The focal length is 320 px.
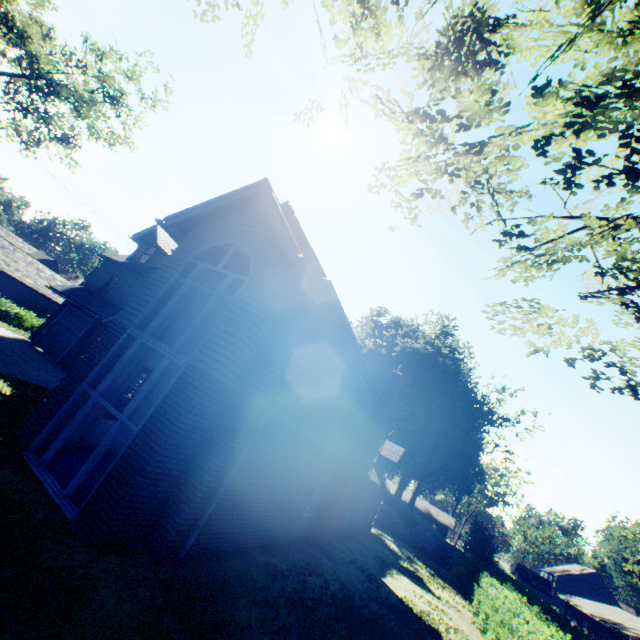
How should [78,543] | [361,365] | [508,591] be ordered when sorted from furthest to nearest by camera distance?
1. [508,591]
2. [361,365]
3. [78,543]

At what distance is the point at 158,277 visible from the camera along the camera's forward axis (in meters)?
9.26

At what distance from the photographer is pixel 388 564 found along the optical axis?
62.3ft

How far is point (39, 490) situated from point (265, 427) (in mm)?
4770

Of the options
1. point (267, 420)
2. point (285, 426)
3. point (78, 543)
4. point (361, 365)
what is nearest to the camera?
point (78, 543)

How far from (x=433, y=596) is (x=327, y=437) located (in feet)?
45.3

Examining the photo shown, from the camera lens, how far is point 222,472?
7.32m

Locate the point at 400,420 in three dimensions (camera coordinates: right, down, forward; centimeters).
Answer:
(1384, 1728, 5503)

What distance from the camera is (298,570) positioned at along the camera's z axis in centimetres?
969

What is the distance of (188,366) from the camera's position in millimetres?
7215

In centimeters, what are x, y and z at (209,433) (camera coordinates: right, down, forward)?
(-254, 261, 736)

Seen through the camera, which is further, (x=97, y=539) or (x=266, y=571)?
(x=266, y=571)

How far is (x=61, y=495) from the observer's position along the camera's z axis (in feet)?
21.2

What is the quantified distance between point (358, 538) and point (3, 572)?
20364 millimetres

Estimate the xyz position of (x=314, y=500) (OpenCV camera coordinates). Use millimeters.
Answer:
(-232, 7628, 13523)

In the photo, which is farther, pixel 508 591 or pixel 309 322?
pixel 508 591

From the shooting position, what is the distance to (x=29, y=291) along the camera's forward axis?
28922mm

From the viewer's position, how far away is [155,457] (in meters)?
6.28

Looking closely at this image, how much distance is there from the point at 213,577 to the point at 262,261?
284 inches

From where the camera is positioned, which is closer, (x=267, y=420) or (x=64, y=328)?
(x=267, y=420)

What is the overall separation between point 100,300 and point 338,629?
65.9 ft

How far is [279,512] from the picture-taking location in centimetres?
1060

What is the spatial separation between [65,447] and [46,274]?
3076 centimetres
